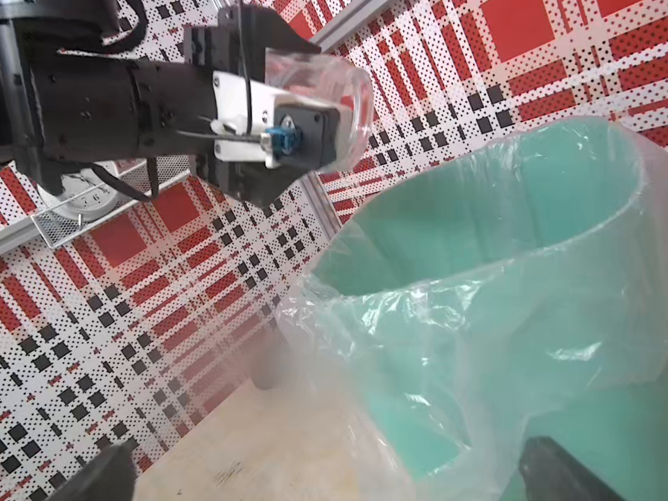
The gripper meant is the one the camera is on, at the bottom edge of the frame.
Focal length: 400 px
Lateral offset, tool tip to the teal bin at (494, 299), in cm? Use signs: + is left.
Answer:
-7.3
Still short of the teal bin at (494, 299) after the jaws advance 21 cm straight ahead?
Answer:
No.
